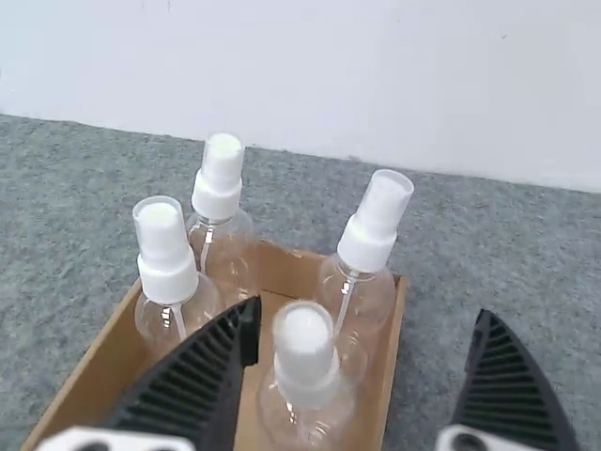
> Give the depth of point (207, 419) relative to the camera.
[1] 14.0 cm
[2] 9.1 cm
2
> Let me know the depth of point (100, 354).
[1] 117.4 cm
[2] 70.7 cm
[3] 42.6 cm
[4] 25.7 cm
4
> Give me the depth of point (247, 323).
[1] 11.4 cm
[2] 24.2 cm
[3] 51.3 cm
1
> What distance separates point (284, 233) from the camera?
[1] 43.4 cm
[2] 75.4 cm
1
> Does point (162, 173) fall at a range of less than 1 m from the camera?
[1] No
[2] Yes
2
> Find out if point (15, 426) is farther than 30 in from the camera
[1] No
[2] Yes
1
